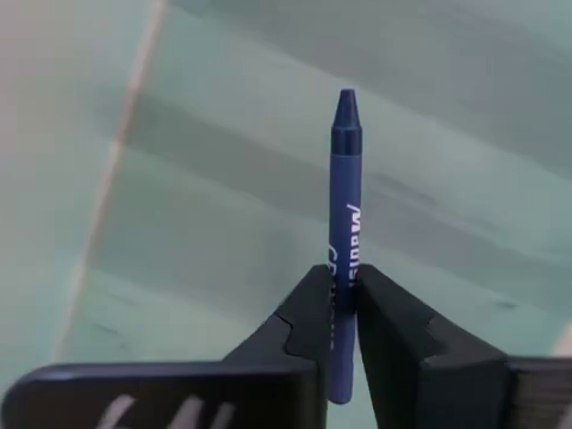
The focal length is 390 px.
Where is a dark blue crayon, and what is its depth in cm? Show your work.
Pixel: (341, 204)
Opposite edges: (340, 404), (347, 88)
Span in pixels = √((347 - 340)² + (404 - 88)²) = 316 px
Physical span ≈ 8.2 cm
Depth = focal length · physical span / span in pixels = 390 · 8.2 / 316 = 10.1 cm
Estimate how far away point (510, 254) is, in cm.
13.3
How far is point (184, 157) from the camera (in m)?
0.121
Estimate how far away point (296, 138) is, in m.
0.121
